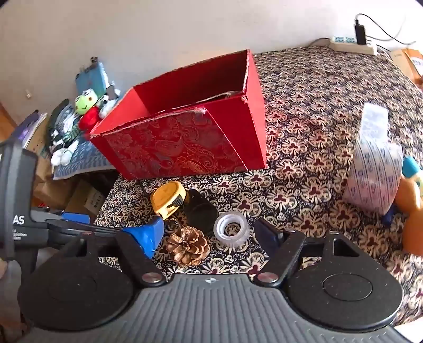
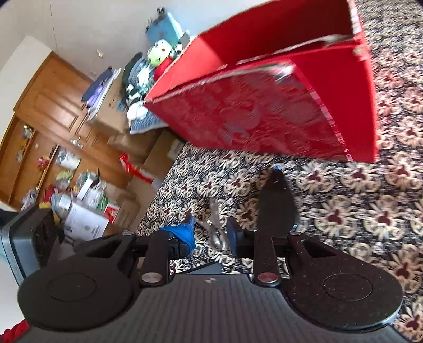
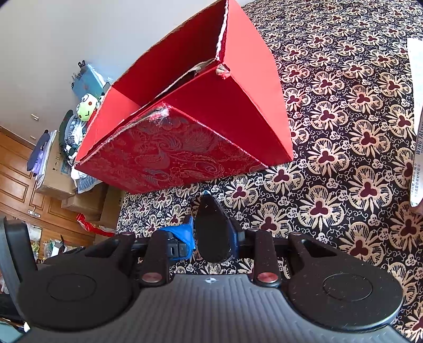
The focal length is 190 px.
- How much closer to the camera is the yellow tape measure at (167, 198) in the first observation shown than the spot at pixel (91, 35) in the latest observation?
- 26.6 cm
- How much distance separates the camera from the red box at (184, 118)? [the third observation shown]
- ~13.2 cm
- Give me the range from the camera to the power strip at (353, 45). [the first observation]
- ~39.0 cm
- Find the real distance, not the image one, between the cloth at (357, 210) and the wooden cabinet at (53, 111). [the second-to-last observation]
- ~258.5 cm
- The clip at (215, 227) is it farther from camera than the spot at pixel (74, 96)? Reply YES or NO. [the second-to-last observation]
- NO
